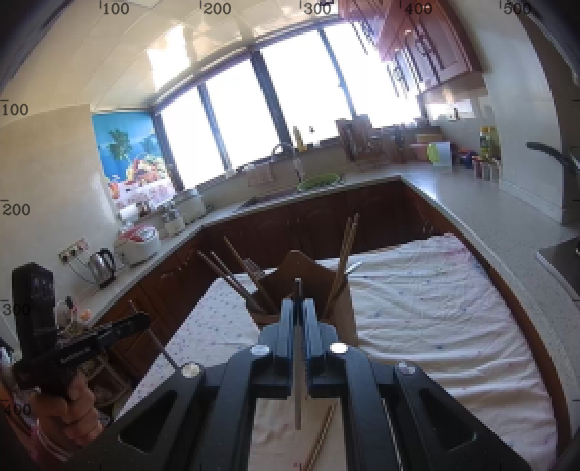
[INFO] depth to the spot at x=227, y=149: 2.03 m.
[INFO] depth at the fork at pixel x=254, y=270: 0.37 m.
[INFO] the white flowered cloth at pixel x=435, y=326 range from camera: 0.31 m.
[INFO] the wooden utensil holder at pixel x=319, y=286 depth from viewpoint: 0.32 m.
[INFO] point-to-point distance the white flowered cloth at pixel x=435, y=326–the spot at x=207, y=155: 2.38 m.
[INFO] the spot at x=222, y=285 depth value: 0.71 m.
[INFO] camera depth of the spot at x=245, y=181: 1.94 m.
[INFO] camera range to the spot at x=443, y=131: 1.27 m.
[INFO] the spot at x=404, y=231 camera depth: 1.28 m.
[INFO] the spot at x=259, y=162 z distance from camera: 1.99 m.
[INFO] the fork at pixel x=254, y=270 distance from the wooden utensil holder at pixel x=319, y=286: 0.11 m.
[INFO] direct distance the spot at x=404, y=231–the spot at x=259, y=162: 1.43 m.
